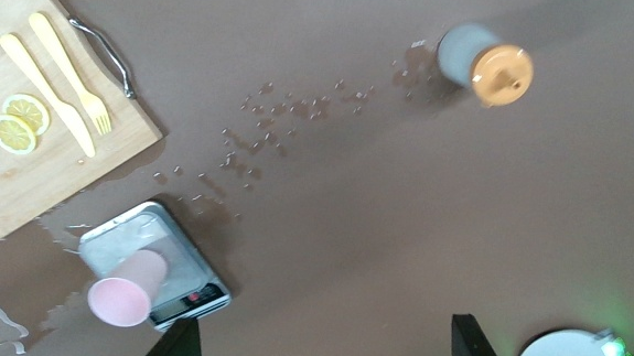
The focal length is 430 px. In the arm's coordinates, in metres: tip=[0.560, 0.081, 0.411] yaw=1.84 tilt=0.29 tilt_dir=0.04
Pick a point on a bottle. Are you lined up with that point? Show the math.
Bottle: pixel (476, 60)
Going straight down, the gripper lands at: (364, 86)
Error right in the image ≈ 0.108 m
Error up in the image ≈ 0.055 m
Image right, in the arm's axes = (cos(yaw), sin(yaw)) = (cos(1.84), sin(1.84)) = (-0.266, 0.964)
Image up, in the arm's axes = (-sin(yaw), cos(yaw)) = (-0.964, -0.266)
Move = error right · image right + error up · image up = 0.108 · (-0.266, 0.964) + 0.055 · (-0.964, -0.266) = (-0.082, 0.089) m
New position = tip + move = (0.560, 0.081) + (-0.082, 0.089) = (0.478, 0.170) m
Distance to move = √((-0.082)² + 0.089²) = 0.121 m
Lined up (within 0.02 m)? 0.121 ≥ 0.02, so no
